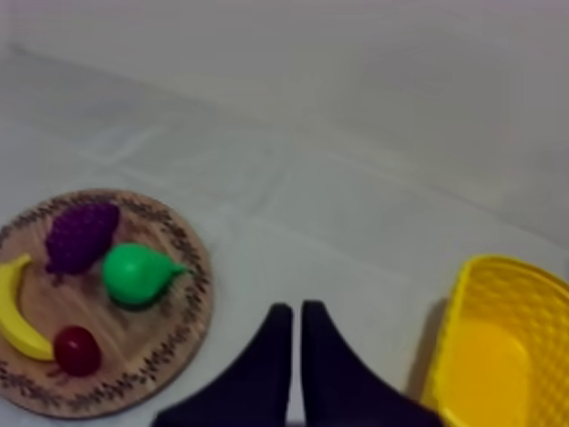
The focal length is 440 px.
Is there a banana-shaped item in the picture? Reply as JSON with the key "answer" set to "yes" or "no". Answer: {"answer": "yes"}
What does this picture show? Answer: A pale surface holds a round brown plate of toy-like fruit on the left and a yellow basket on the right, with dark gripper fingers at the bottom edge.
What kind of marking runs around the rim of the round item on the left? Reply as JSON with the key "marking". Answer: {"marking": "a dark decorative pattern"}
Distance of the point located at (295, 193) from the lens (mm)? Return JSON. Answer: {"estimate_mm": 610}
